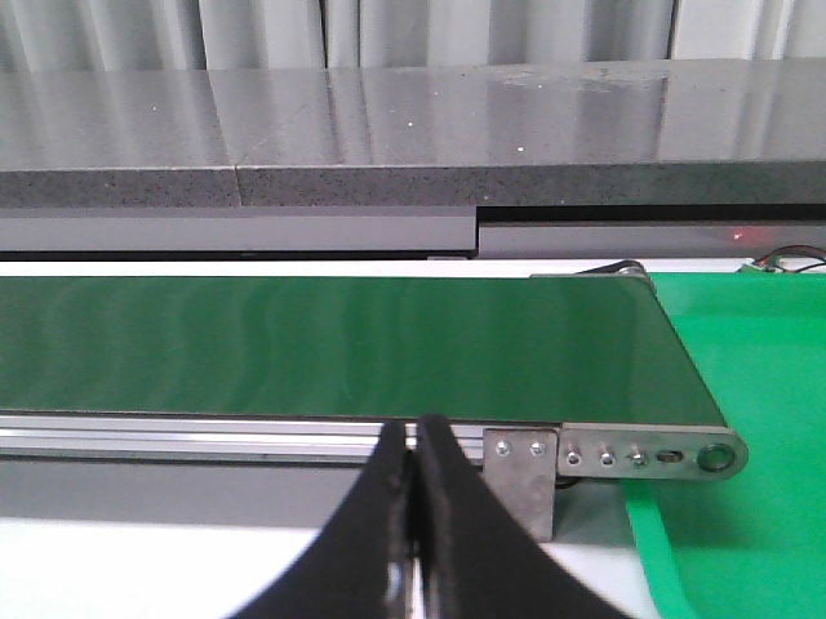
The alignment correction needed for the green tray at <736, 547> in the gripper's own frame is 15.5 centimetres to the right and 15.3 centimetres down.
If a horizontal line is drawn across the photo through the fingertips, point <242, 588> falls below it.
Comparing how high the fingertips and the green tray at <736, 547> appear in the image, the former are higher.
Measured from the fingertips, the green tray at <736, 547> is 26.6 centimetres away.
